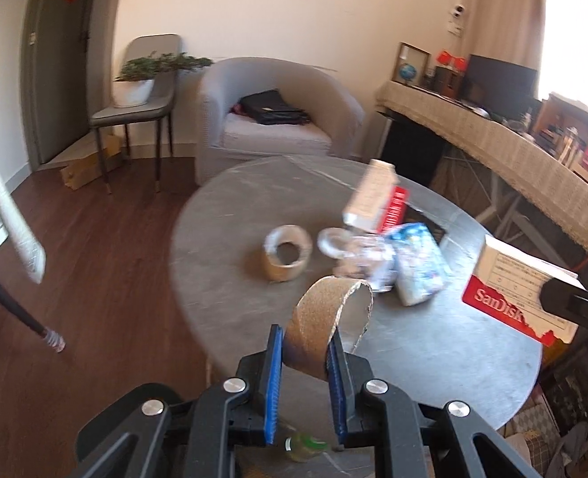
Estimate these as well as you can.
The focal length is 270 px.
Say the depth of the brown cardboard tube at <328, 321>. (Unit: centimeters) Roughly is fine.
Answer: The depth is 11 cm.
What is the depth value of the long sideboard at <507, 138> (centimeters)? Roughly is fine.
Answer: Close to 74 cm.
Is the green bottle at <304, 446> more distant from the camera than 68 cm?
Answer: nope
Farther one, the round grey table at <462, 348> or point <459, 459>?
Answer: The farther one is the round grey table at <462, 348>.
